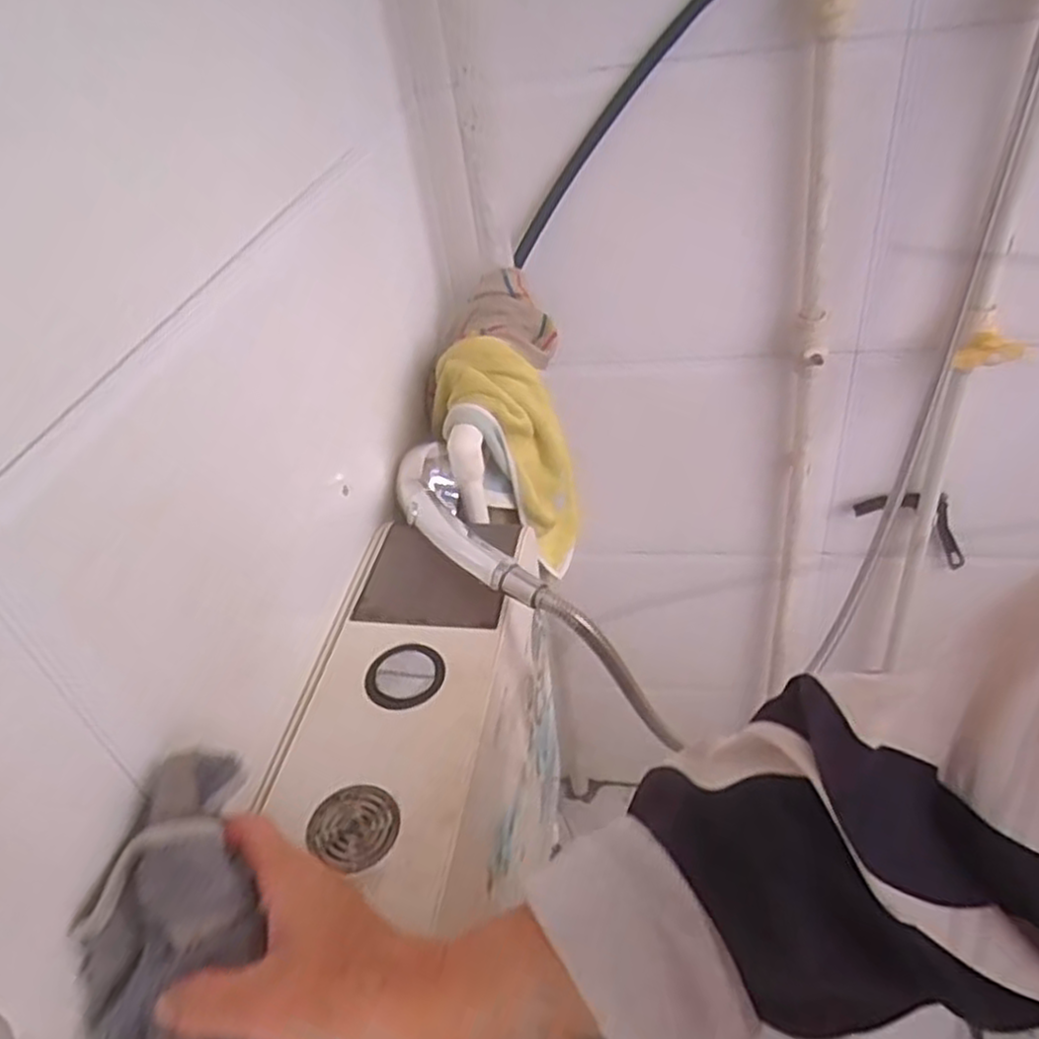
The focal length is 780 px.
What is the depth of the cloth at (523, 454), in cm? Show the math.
Endpoints: (437, 359), (578, 534)
Physical size ~ 21.0 cm
Apparent size = sqrt((578 - 437)**2 + (534 - 359)**2) = 225 px
Depth = focal length * physical size / apparent size = 780 * 21.0 / 225 = 72.8 cm
